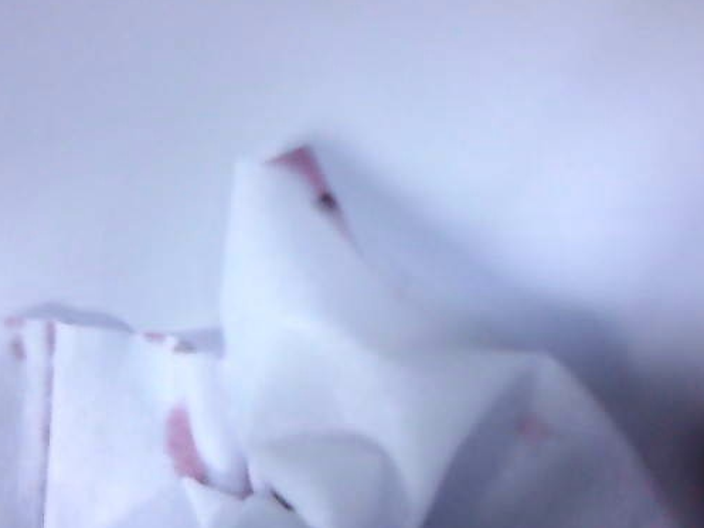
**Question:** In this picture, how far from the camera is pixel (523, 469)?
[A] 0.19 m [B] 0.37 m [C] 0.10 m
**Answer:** C

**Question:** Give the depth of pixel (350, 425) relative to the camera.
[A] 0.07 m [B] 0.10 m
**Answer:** B

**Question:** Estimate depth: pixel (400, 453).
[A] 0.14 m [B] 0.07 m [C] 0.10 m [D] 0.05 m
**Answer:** C

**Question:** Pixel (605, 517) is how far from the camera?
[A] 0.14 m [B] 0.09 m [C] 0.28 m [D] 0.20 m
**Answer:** B

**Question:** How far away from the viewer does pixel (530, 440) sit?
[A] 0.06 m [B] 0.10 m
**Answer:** B

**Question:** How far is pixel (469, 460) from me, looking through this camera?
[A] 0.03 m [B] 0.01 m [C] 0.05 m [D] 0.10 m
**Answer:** D

